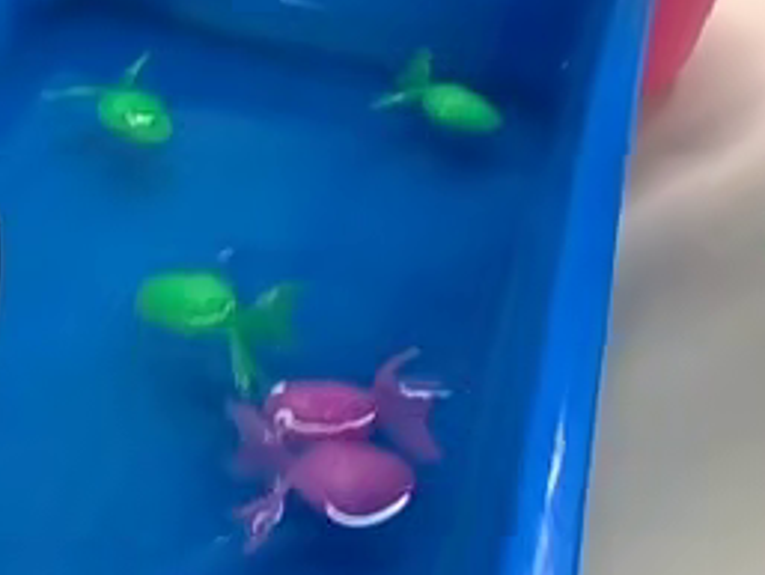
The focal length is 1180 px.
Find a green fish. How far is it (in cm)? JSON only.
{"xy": [456, 105], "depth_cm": 33.4}
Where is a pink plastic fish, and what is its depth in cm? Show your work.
Pixel: (311, 409)
Edge pixels: (289, 381), (429, 407)
Apparent size = √((429 − 289)² + (407 − 381)²) = 142 px
Physical size ≈ 3.1 cm
Depth = focal length × physical size / apparent size = 1180 × 3.1 / 142 = 25.8 cm
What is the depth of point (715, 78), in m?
0.408
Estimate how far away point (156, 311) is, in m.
0.264
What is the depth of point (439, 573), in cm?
22.3
